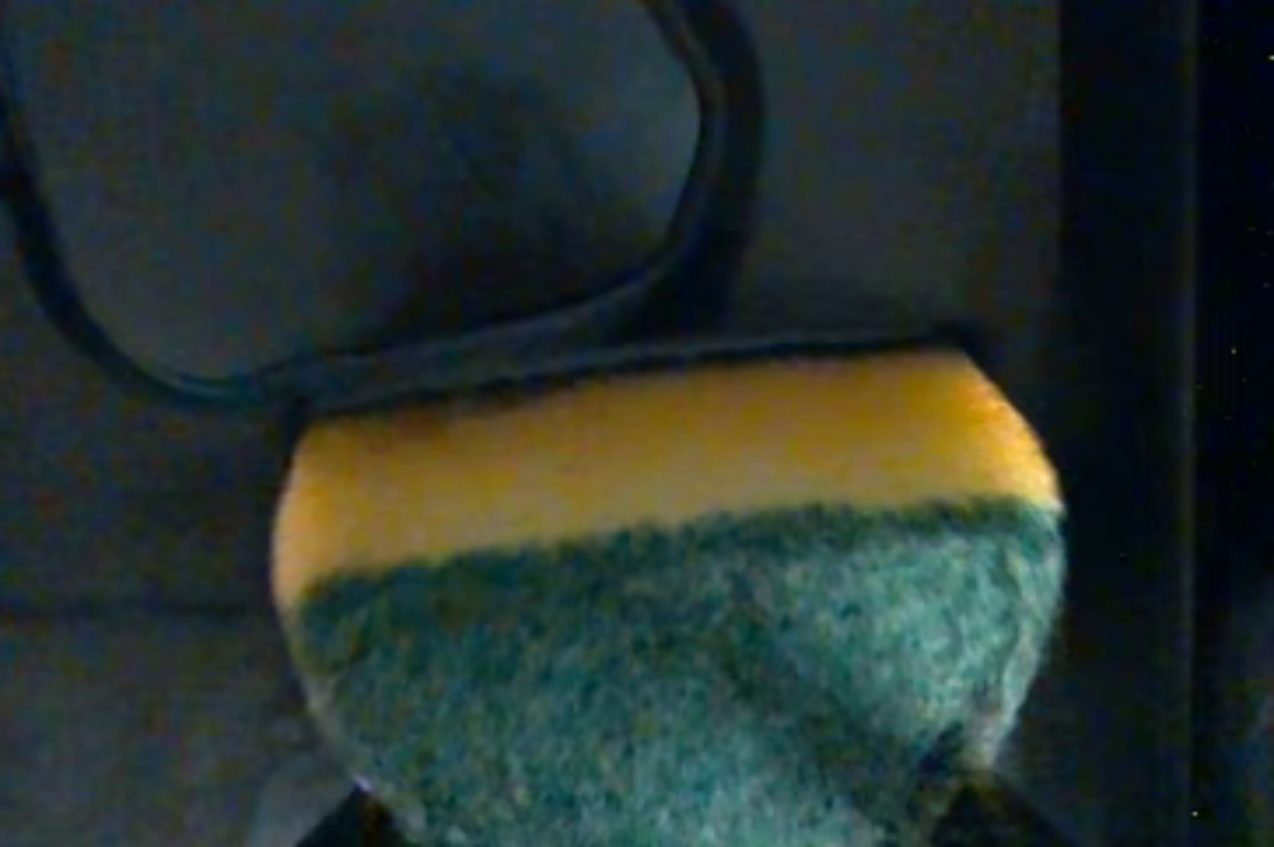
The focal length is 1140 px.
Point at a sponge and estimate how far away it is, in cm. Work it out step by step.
Position in the image: (666, 593)
Opposite edges: (309, 694), (1023, 694)
Span in pixels = 1023 − 309 = 714 px
True span ≈ 4.8 cm
Distance = focal length × true span ÷ span in pixels = 1140 × 4.8 ÷ 714 = 7.7 cm
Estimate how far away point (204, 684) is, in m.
0.105
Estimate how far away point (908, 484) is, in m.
0.077
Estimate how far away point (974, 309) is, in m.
0.106
